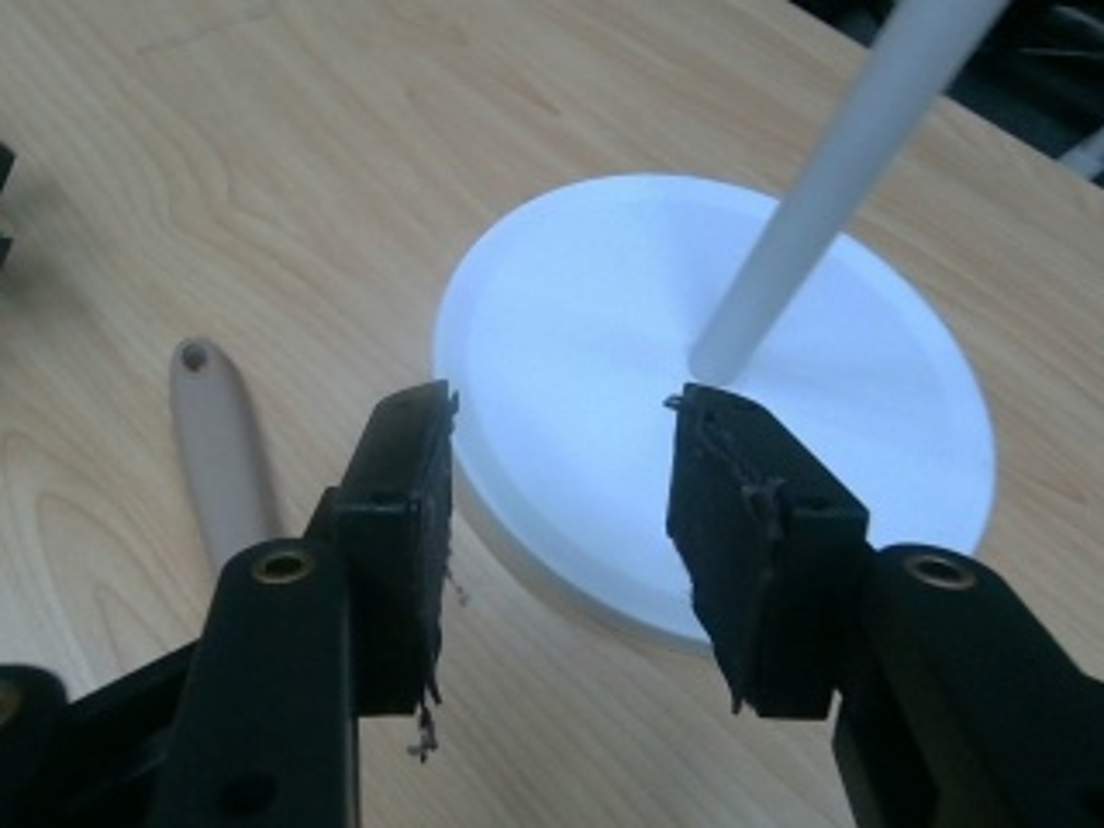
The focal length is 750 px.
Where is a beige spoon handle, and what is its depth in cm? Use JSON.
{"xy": [222, 453], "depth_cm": 23.7}
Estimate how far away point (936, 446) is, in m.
0.27
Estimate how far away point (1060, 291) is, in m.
0.34
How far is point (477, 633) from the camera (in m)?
0.23
